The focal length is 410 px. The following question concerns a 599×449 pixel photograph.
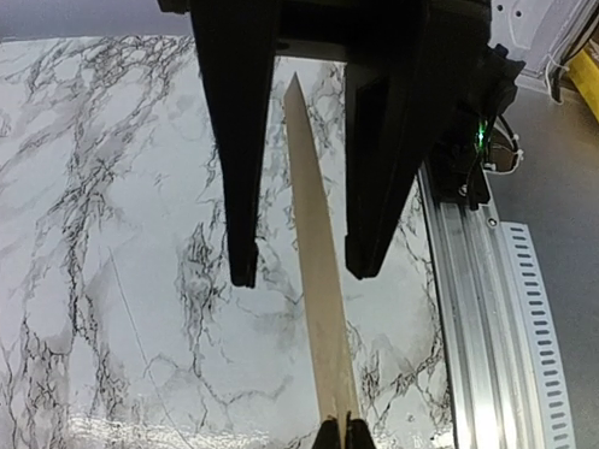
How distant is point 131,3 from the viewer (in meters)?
0.520

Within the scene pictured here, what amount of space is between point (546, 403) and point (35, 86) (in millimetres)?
678

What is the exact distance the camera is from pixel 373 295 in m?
0.340

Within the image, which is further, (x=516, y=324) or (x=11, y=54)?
(x=11, y=54)

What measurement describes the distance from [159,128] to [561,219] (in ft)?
1.557

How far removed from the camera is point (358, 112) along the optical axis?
13.3 centimetres

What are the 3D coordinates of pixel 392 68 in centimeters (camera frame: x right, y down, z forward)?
(2.4, -4.2, 10.2)

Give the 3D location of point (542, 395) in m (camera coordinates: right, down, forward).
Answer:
(0.220, 0.159, 0.304)

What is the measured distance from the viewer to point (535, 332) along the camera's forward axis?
1.106 feet

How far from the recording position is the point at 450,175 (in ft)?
1.363

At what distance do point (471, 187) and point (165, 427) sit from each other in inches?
13.88

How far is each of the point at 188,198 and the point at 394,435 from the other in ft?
0.893

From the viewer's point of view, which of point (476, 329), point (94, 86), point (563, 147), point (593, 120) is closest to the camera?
point (476, 329)

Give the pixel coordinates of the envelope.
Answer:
(316, 290)

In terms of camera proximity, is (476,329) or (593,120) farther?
(593,120)

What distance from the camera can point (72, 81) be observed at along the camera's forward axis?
17.49 inches

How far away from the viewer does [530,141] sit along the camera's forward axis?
0.486 meters

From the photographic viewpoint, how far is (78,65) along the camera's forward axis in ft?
1.516
